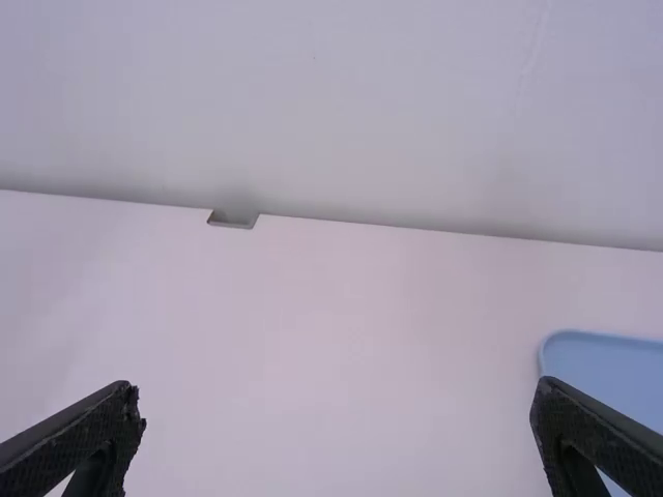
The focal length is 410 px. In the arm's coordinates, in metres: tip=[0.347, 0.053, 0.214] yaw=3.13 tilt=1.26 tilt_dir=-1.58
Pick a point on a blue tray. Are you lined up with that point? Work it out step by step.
Blue tray: at (617, 370)
Spot straight below the gripper: below the picture
Offset right in the picture ≈ 0.249 m
Offset up in the picture ≈ 0.145 m
Picture right, in the arm's axes = (cos(yaw), sin(yaw)) = (cos(3.13), sin(3.13)) = (-1.000, 0.012)
Picture up, in the arm's axes = (-sin(yaw), cos(yaw)) = (-0.012, -1.000)
Move = offset right × picture right + offset up × picture up = 0.249 × (-1.000, 0.012) + 0.145 × (-0.012, -1.000) = (-0.251, -0.142) m
New position = tip + move = (0.347, 0.053) + (-0.251, -0.142) = (0.096, -0.089) m
Length of the move = √((-0.251)² + (-0.142)²) = 0.288 m
Lined up (within 0.02 m)? 0.288 ≥ 0.02, so no
